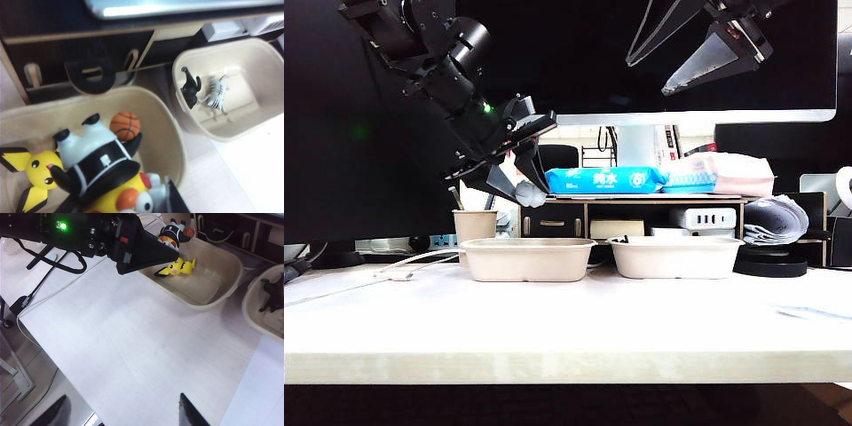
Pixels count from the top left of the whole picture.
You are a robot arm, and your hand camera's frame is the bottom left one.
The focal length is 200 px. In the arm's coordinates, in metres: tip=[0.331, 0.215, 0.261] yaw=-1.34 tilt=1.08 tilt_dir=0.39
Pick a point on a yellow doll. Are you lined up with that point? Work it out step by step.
Yellow doll: pixel (178, 268)
Going straight down, the gripper lands at: (187, 421)
Gap right in the image ≈ 0.011 m (measured in the arm's xy plane; from this camera angle, the point appears left of the landing spot)
Gap up in the image ≈ 0.250 m
Image right, in the arm's axes = (cos(yaw), sin(yaw)) = (cos(-1.34), sin(-1.34)) = (0.229, -0.973)
Image up, in the arm's axes = (-sin(yaw), cos(yaw)) = (0.973, 0.229)
Move = gap right × image right + gap up × image up = 0.011 × (0.229, -0.973) + 0.250 × (0.973, 0.229) = (0.246, 0.047) m
Target = tip + move = (0.331, 0.215) + (0.246, 0.047) = (0.577, 0.262) m
Distance to move = √(0.246² + 0.047²) = 0.250 m
Lined up (within 0.02 m)? 0.250 ≥ 0.02, so no
